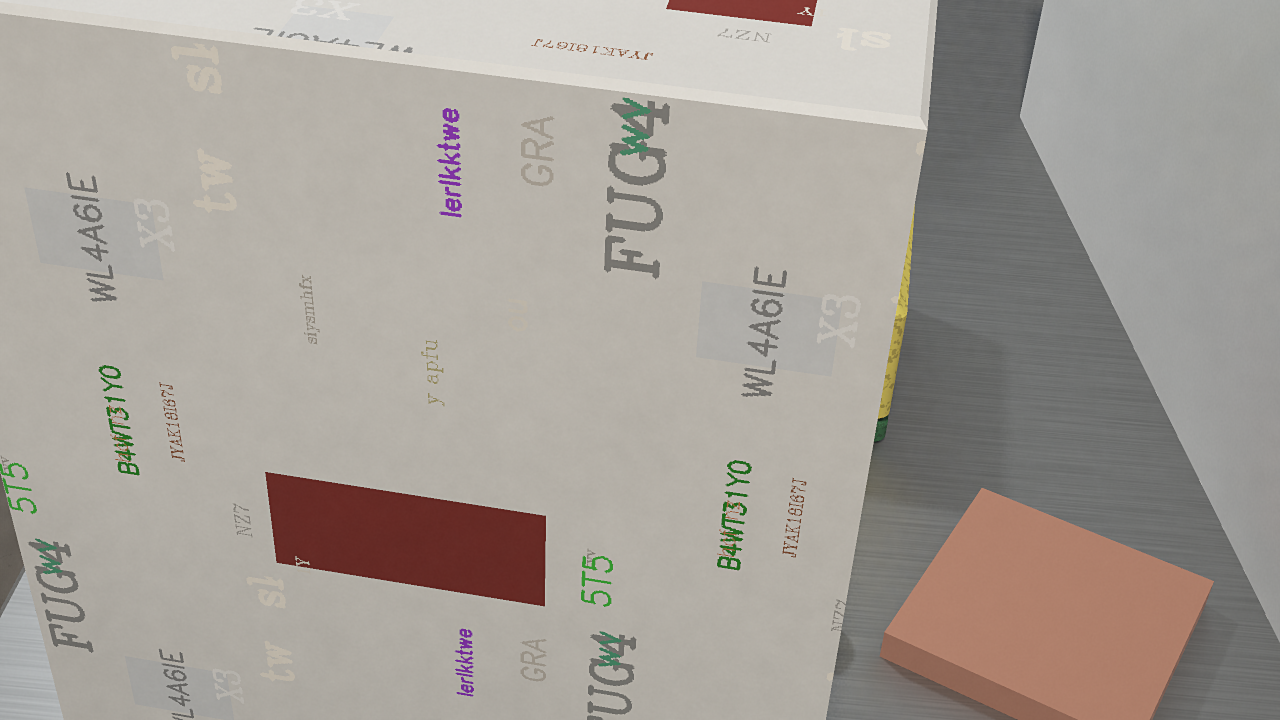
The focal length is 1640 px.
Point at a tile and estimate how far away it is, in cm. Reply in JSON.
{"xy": [1046, 618], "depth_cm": 32.8}
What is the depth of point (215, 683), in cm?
21.2
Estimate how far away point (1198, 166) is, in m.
0.37
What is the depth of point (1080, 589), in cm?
33.5
